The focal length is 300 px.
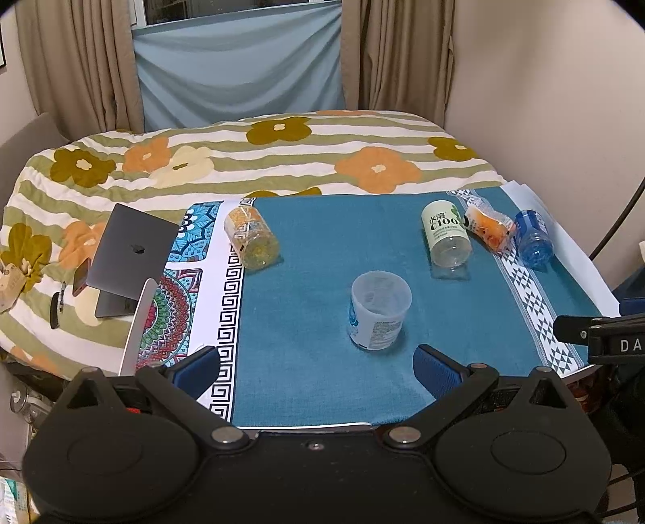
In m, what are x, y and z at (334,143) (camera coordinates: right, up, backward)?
(0.066, 0.504, -1.027)

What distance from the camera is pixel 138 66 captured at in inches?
42.00

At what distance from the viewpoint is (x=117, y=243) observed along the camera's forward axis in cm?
60.4

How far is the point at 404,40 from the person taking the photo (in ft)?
3.545

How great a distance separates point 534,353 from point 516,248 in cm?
20.3

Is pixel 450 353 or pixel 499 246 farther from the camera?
pixel 499 246

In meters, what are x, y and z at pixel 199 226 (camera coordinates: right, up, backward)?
(-0.201, 0.091, -0.481)

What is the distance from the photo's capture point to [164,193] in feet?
2.895

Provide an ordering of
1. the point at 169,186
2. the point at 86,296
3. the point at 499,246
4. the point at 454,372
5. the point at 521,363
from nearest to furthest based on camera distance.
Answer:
the point at 454,372 → the point at 521,363 → the point at 499,246 → the point at 86,296 → the point at 169,186

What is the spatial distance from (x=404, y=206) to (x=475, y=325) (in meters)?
0.252

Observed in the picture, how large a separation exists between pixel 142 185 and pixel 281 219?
0.780 metres

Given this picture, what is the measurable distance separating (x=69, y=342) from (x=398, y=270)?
0.772 m

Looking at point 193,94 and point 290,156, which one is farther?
point 193,94

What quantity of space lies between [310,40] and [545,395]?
66.09 inches

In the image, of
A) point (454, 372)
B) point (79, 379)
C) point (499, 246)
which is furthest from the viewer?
point (499, 246)

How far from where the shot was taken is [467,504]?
1.48 inches

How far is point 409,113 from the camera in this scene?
1406 millimetres

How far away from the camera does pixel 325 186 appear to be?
85.8 centimetres

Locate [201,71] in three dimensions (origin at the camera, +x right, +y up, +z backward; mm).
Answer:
(-601, 1089, -1203)

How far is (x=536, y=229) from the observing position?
38.3 centimetres

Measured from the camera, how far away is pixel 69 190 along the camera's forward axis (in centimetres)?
80.7

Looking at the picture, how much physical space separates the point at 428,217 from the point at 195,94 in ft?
4.937
